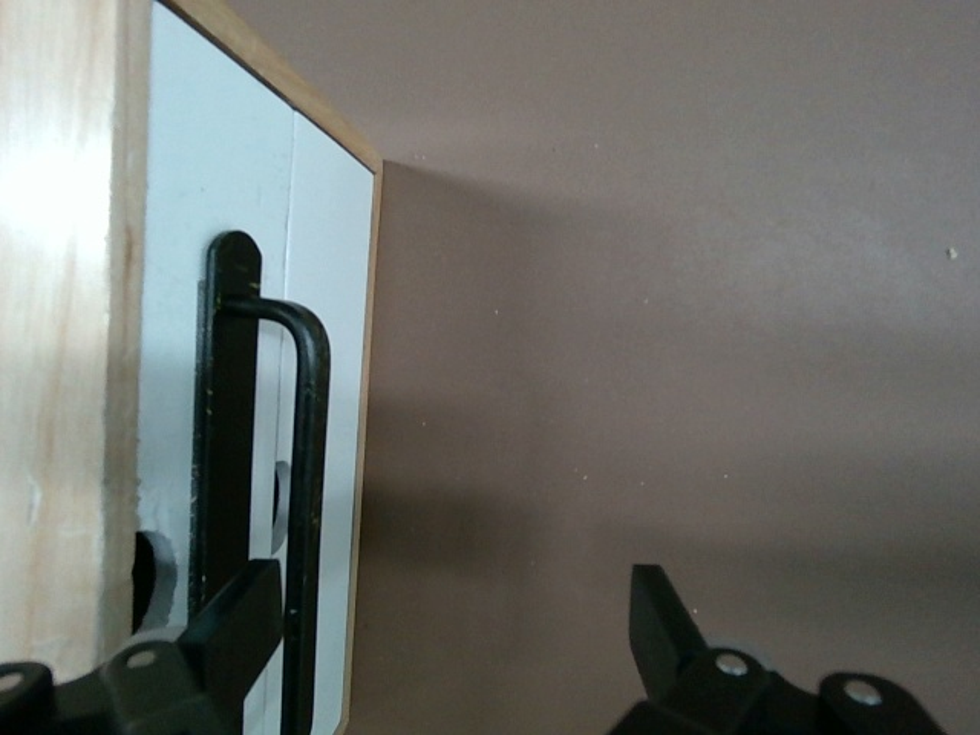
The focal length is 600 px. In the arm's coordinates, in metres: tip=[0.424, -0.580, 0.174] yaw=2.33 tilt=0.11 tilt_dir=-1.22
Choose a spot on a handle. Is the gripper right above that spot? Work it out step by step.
Handle: pixel (236, 307)
Where the gripper would land: (509, 467)
Gap right in the picture ≈ -0.067 m
Gap up in the picture ≈ 0.083 m
Picture right, in the arm's axes = (cos(yaw), sin(yaw)) = (cos(2.33), sin(2.33)) = (-0.688, 0.725)
Picture up, in the arm's axes = (-sin(yaw), cos(yaw)) = (-0.725, -0.688)
Move = gap right × picture right + gap up × picture up = -0.067 × (-0.688, 0.725) + 0.083 × (-0.725, -0.688) = (-0.014, -0.106) m
Goal = tip + move = (0.424, -0.580) + (-0.014, -0.106) = (0.410, -0.686) m
Distance to move = √((-0.014)² + (-0.106)²) = 0.107 m
Lined up (within 0.02 m)? 0.107 ≥ 0.02, so no
